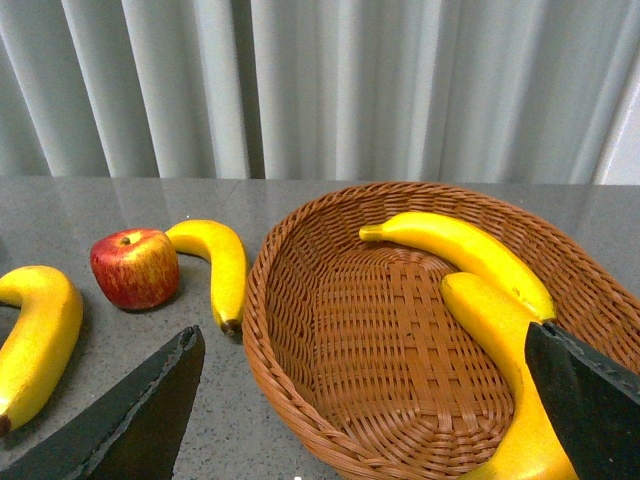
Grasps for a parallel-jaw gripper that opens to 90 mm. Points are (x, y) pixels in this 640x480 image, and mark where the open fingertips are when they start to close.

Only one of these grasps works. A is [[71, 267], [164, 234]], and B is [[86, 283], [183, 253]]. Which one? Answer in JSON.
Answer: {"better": "B", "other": "misses"}

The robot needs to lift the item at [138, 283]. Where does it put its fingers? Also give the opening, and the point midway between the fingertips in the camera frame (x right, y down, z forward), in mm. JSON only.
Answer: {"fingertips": [[90, 273], [181, 267]], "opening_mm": 80, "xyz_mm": [-165, 23, 354]}

